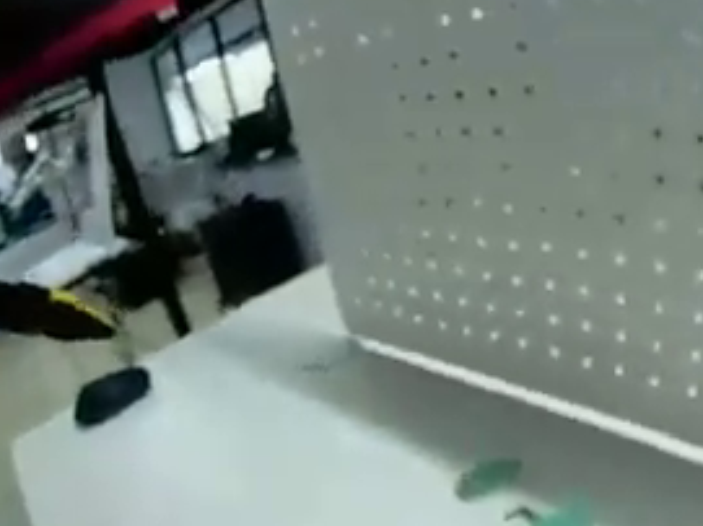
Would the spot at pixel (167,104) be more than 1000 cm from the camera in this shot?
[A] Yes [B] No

B

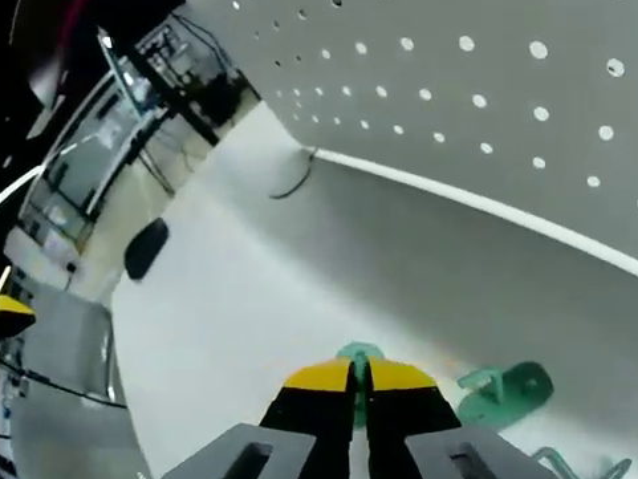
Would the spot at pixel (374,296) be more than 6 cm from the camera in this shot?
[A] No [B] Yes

B

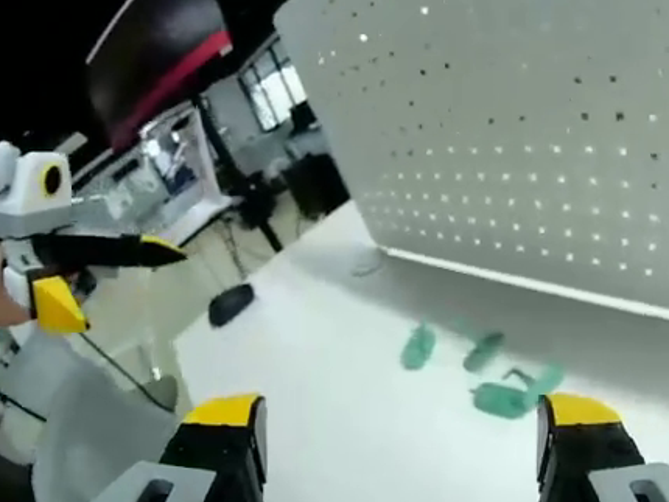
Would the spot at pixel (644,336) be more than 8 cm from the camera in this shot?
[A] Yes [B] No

A

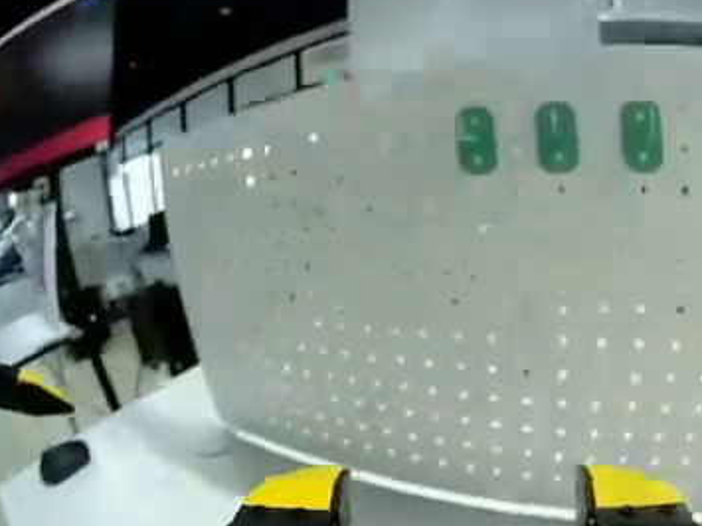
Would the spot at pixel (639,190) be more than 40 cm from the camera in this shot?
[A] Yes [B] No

B

